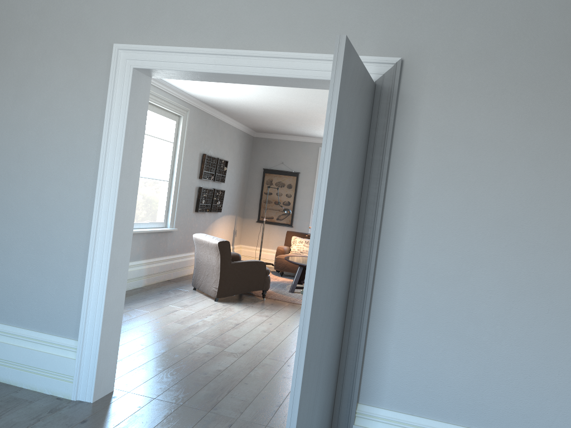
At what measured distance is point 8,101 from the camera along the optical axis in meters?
3.24

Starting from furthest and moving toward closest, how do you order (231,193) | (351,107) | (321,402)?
1. (231,193)
2. (321,402)
3. (351,107)

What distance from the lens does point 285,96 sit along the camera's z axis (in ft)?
21.2

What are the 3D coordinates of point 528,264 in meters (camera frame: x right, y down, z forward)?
(1.21, 0.27, 2.46)

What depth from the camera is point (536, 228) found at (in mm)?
2449

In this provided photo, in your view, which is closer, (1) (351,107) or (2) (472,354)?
(1) (351,107)

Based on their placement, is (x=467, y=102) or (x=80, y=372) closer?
(x=467, y=102)

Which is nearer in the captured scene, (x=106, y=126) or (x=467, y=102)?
(x=467, y=102)

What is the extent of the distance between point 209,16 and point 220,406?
2432 millimetres

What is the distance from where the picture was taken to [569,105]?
2.42 meters

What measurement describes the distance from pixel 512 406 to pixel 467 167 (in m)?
1.22

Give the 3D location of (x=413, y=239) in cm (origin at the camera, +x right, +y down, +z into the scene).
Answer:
(67, 15, 259)

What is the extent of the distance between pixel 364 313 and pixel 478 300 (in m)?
0.58

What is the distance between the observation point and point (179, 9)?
2.94 metres

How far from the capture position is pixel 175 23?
2.95 metres

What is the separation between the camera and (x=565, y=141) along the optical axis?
7.95ft

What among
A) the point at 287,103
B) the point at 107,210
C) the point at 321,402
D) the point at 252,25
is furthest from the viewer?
the point at 287,103

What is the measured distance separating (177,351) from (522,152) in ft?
10.1

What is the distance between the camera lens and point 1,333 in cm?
319

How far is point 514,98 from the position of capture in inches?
97.7

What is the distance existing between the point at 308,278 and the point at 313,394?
586 millimetres

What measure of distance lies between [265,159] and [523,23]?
8032 millimetres

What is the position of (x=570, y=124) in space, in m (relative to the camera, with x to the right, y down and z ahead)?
(1.39, -0.42, 2.42)
